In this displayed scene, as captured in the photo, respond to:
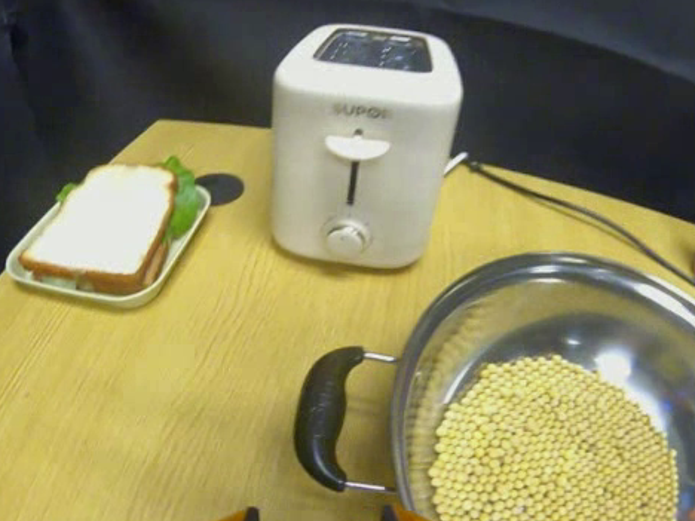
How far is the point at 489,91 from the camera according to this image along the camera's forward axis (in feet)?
1.780

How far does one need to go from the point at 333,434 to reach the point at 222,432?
9.4 cm

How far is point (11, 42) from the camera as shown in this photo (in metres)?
0.430

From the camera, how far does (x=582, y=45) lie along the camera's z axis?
481 mm

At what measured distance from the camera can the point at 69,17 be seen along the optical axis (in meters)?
0.459

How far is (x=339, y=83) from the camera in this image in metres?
0.266

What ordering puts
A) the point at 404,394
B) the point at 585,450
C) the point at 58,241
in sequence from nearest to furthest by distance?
the point at 404,394, the point at 585,450, the point at 58,241

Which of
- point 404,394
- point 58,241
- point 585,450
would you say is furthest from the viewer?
point 58,241

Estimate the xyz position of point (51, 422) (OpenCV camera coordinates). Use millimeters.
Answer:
(-177, 104, 227)

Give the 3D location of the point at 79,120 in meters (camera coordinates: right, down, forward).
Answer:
(-0.364, -0.232, 0.559)

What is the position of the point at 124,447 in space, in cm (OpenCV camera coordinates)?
(-12.5, 11.5, 22.4)

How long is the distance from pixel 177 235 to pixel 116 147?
13.76 inches

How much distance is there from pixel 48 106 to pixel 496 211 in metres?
0.579

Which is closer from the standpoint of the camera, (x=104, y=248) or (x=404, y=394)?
(x=404, y=394)

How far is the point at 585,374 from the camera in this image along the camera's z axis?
292mm

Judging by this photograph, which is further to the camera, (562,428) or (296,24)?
(296,24)

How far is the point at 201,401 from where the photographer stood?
0.255m

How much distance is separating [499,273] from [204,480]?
0.212 metres

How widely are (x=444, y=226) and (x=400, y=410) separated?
26.0 cm

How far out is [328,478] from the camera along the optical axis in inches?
6.53

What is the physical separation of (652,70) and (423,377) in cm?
56.4

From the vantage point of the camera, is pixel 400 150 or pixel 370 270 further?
pixel 370 270

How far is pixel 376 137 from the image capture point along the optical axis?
0.276 meters
